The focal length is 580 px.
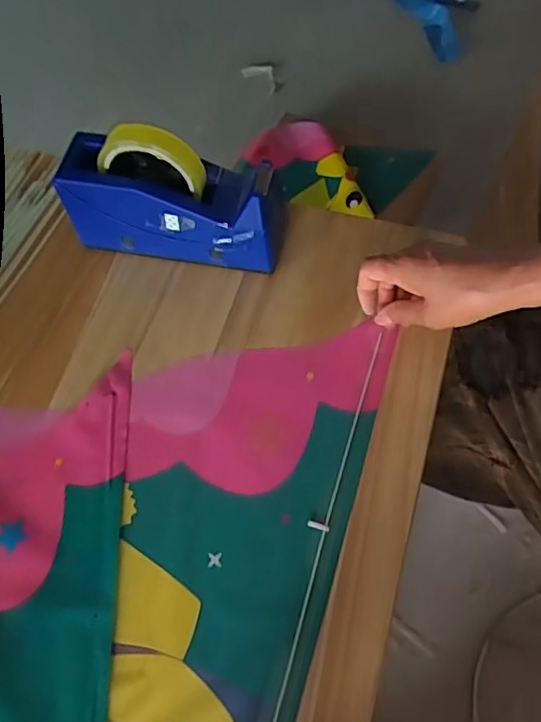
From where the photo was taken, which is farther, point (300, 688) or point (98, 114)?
point (98, 114)

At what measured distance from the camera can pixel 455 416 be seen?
0.594 meters

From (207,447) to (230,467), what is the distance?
27 mm

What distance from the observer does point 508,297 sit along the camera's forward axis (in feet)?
1.417

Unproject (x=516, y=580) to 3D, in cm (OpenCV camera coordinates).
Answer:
(40.4, 36.1, 95.1)

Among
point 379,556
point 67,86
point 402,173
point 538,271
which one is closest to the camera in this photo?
point 538,271

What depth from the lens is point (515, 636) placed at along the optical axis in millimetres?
891

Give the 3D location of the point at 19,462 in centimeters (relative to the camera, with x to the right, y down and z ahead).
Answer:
(-22.2, 9.0, 51.1)

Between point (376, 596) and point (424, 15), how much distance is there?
1518mm

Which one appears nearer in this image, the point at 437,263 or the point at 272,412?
the point at 437,263

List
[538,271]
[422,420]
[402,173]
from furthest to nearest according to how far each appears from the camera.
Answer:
[402,173] > [422,420] > [538,271]

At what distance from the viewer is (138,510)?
485 millimetres

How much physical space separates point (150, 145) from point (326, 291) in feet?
0.688

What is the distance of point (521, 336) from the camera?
1.750ft

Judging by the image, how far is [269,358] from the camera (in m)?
0.536

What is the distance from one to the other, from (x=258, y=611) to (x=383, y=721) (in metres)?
0.587

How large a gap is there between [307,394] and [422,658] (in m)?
0.619

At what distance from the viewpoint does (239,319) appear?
1.889ft

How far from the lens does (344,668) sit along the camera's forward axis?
43.8 centimetres

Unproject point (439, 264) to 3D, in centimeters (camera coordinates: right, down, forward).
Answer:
(13.2, -7.6, 45.2)

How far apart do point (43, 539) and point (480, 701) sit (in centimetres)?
72.5

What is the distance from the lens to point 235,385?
51.8 centimetres

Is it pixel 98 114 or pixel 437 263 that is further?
pixel 98 114
